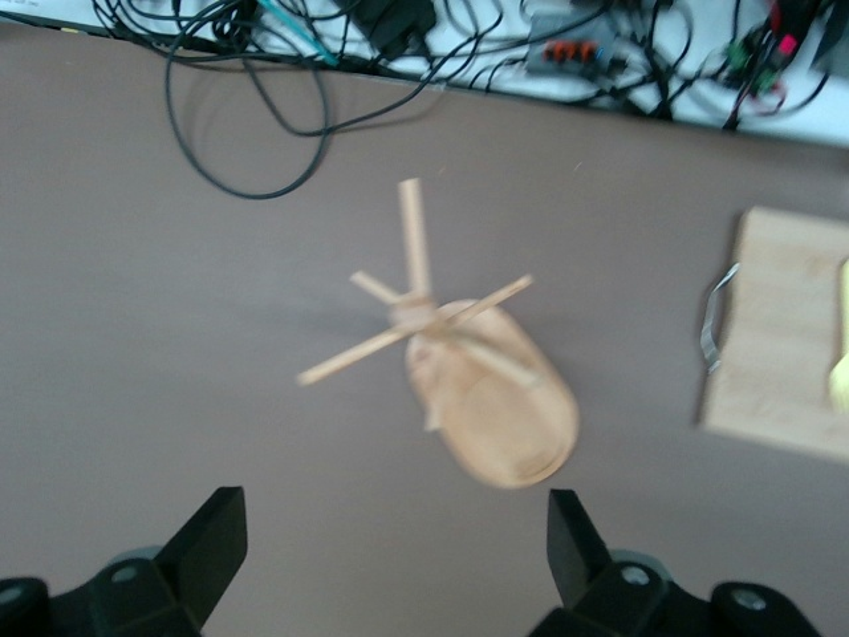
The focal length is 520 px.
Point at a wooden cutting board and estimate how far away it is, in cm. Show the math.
Pixel: (767, 390)
Endpoints: (773, 444), (818, 217)
Span in pixels = √((818 − 773)² + (444 − 217)²) = 231 px
Physical span ≈ 24.3 cm
Depth = focal length × physical span / span in pixels = 520 × 24.3 / 231 = 54.7 cm
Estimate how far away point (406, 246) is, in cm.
60.0
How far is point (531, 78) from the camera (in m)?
0.605
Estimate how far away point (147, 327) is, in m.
0.627
